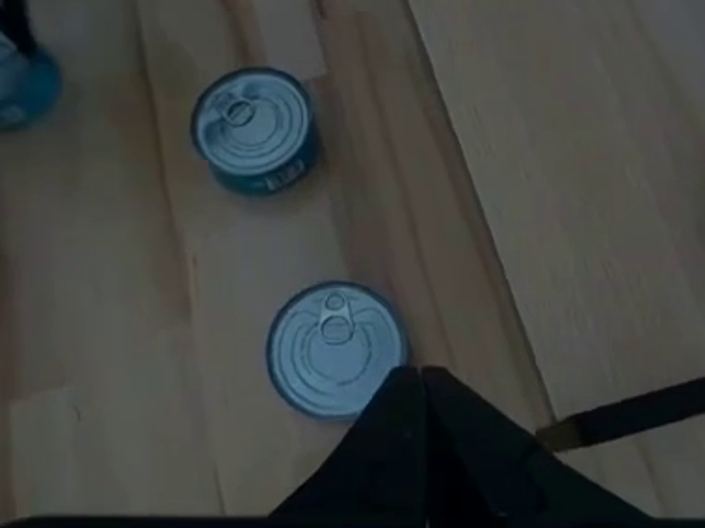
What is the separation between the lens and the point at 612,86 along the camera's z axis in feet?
0.906

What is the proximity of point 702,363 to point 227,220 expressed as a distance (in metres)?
0.311

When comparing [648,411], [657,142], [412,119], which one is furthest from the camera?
[412,119]

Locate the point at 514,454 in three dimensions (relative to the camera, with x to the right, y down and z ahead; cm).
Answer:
(1.9, 2.3, 7.0)

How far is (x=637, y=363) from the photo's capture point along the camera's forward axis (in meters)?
0.233

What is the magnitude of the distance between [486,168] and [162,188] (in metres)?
0.268

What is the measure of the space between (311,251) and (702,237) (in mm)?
244

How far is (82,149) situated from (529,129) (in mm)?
346

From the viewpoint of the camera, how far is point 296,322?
1.225ft

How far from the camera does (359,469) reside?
0.066 metres

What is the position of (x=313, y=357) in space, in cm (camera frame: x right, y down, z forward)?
(-2.4, 5.7, 36.5)

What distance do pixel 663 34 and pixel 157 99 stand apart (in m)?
0.354

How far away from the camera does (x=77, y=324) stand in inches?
16.46

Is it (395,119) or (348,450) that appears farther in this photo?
(395,119)

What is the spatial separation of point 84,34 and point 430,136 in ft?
0.982

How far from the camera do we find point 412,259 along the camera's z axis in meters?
0.411

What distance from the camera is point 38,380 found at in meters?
0.407

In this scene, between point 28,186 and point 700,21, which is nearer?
point 700,21

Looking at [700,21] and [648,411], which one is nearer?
[648,411]

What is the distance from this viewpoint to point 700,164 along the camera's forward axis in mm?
260

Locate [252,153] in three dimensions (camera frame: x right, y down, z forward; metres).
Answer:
(-0.068, -0.075, 0.413)

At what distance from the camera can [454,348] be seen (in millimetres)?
388

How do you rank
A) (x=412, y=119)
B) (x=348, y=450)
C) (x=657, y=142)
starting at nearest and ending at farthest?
(x=348, y=450) → (x=657, y=142) → (x=412, y=119)
